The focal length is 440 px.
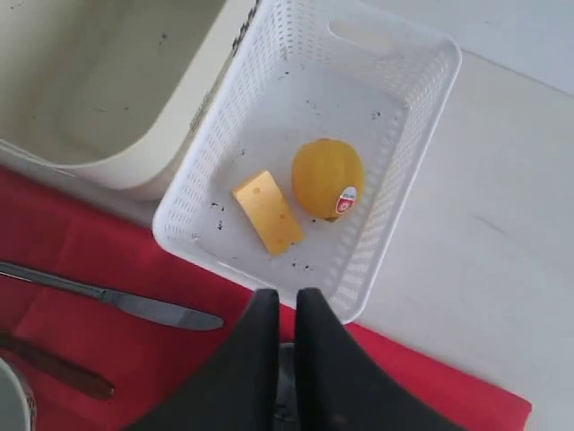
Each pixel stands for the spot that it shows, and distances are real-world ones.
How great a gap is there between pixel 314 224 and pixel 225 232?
76 millimetres

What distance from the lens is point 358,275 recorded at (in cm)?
31.4

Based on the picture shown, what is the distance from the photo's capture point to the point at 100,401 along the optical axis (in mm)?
347

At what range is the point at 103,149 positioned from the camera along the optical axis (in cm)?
38.9

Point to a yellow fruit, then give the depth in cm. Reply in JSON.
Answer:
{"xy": [327, 178], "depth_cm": 32.8}

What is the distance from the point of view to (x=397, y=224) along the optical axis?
378 millimetres

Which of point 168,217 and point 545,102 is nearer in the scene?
point 168,217

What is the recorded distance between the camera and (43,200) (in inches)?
14.59

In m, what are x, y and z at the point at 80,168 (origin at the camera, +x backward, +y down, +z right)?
(-0.242, -0.016, -0.112)

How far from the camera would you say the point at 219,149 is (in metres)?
0.348

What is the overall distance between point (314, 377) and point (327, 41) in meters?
0.331

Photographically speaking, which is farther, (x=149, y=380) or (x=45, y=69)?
(x=45, y=69)

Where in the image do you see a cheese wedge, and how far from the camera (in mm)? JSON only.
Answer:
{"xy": [266, 213], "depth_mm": 350}

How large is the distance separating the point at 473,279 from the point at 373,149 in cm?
13.7

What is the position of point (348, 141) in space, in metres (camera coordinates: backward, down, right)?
(-0.389, -0.050, 0.056)

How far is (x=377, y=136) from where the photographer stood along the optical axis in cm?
38.9

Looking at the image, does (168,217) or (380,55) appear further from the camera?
(380,55)

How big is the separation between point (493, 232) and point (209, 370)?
35.3 cm

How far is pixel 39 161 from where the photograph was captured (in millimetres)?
242
